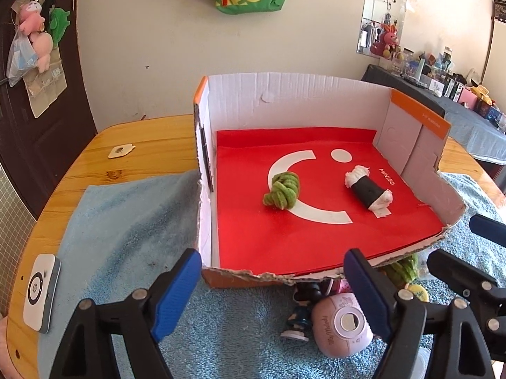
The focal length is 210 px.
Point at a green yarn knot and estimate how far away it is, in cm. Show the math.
Position in the image: (283, 191)
Endpoints: (271, 185), (298, 197)
Apparent size = √((298 - 271)² + (197 - 185)²) = 30 px
True size ≈ 2.9 cm
Depth = focal length × true size / apparent size = 210 × 2.9 / 30 = 20.3 cm
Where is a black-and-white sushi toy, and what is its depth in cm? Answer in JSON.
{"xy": [368, 191], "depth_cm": 22.8}
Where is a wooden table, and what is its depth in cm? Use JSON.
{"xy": [149, 141], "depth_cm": 33.4}
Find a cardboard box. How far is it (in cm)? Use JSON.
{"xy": [306, 102], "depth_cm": 28.6}
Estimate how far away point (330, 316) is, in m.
0.130
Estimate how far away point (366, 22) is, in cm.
85.1
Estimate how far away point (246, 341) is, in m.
0.132
